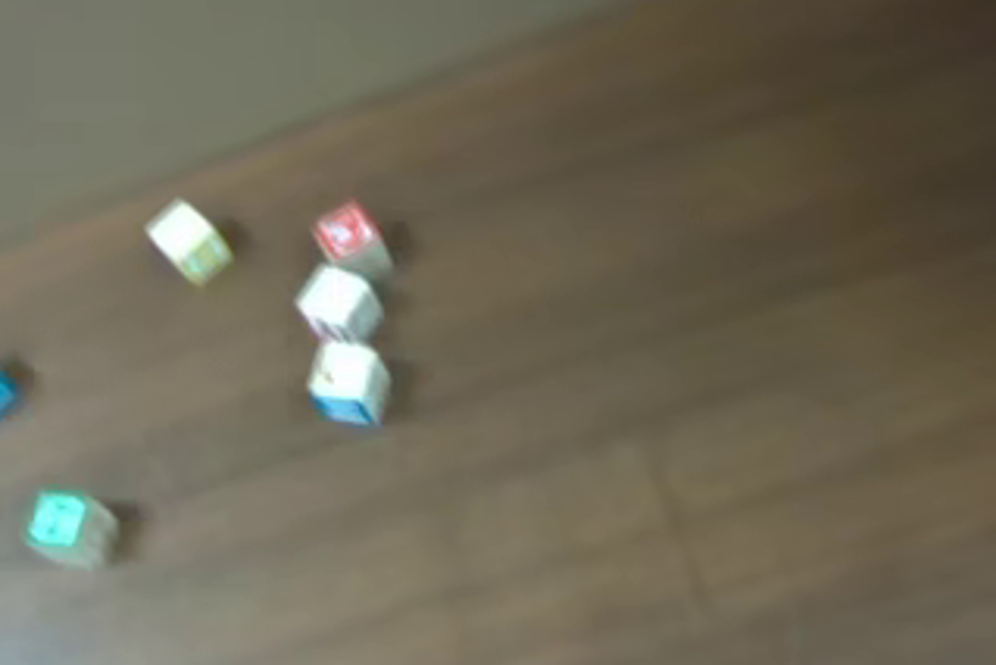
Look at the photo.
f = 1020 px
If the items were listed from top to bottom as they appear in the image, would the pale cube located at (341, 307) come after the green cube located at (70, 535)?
No
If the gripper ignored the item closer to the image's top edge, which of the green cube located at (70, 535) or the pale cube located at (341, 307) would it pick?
The green cube
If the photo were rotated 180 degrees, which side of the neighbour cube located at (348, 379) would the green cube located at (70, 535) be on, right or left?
Right
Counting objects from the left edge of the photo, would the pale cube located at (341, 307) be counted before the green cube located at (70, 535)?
No
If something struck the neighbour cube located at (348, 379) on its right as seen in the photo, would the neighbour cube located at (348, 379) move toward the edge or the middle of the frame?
The edge
